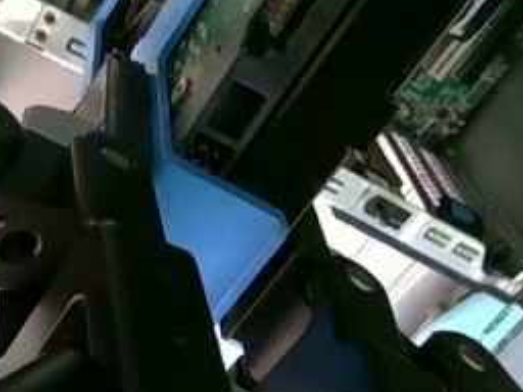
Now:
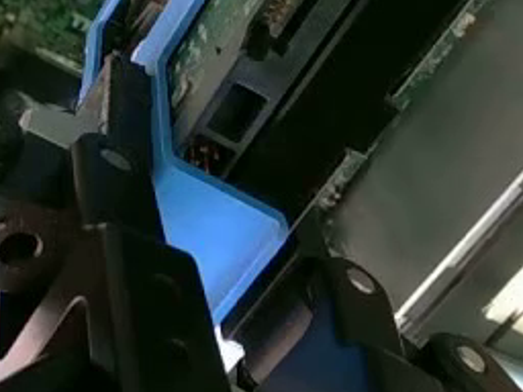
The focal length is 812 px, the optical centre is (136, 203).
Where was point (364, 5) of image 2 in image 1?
moved
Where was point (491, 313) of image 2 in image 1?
out of view
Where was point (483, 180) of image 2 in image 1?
out of view
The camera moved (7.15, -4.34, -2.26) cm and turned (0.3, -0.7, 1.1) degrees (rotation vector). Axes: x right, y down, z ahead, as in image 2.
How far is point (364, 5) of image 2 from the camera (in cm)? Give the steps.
Match in image 1: it moved, so can't triangulate
Depth by eye ≈ 12.5 cm
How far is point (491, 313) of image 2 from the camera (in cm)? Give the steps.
Match in image 1: out of view, so can't triangulate
Depth by eye ≈ 56.2 cm
